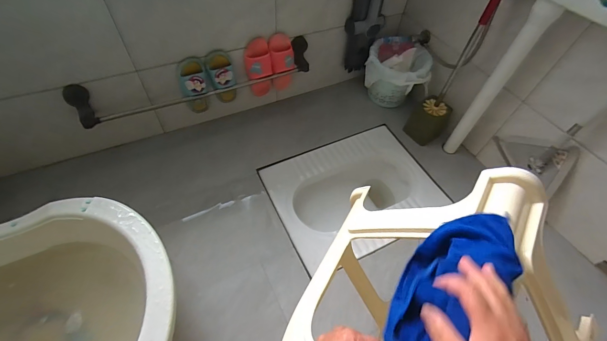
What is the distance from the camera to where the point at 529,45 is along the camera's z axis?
828mm

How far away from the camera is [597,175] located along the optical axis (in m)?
0.827

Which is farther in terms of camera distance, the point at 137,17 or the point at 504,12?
the point at 504,12

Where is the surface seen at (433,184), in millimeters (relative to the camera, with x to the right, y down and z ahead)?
(486, 53, 1097)

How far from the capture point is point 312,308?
1.585ft

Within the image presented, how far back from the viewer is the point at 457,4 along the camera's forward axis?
103.1cm

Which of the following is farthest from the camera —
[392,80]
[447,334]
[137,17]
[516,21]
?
[392,80]

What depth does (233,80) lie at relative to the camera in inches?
39.90

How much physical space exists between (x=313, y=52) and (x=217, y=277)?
86.7 centimetres

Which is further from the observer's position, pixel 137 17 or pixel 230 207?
pixel 230 207

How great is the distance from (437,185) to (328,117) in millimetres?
503

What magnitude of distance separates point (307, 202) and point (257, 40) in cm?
58.4

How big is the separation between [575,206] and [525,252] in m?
0.717

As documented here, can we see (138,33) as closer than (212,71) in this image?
Yes

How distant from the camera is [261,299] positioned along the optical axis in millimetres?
823

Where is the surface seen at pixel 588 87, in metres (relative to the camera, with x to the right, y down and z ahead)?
(0.733, -0.214, 0.756)

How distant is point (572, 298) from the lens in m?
0.865

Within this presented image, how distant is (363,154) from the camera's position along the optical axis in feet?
3.856

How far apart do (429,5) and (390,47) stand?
7.78 inches

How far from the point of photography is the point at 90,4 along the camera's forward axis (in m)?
1.061

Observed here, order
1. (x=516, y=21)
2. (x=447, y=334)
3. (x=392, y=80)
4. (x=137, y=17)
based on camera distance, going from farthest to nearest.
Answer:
(x=392, y=80)
(x=516, y=21)
(x=137, y=17)
(x=447, y=334)

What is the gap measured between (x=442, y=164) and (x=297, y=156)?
1.866ft

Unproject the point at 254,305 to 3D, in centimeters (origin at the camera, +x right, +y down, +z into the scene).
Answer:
(-13.7, 37.3, 81.3)
